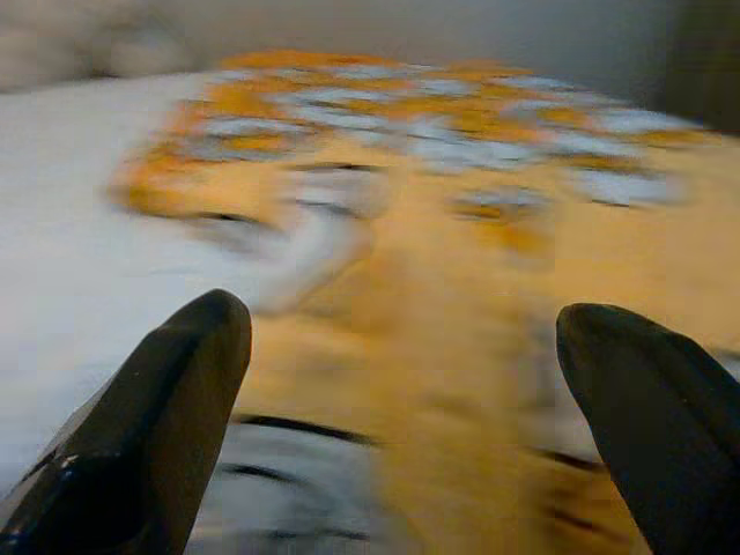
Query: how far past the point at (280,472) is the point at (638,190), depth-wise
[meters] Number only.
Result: 0.188
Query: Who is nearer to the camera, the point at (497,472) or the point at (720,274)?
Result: point at (497,472)
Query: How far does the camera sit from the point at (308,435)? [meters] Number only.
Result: 0.298
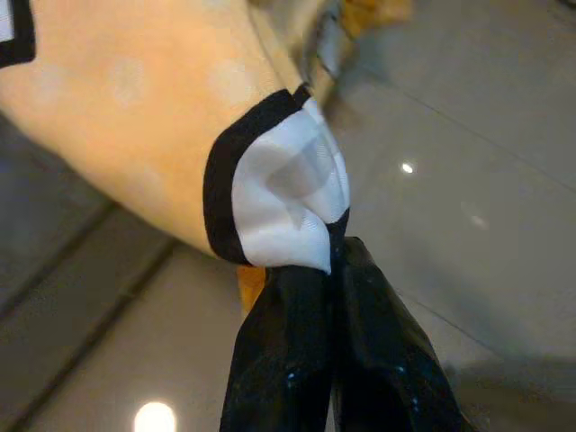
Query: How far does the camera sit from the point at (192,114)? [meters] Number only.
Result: 0.081
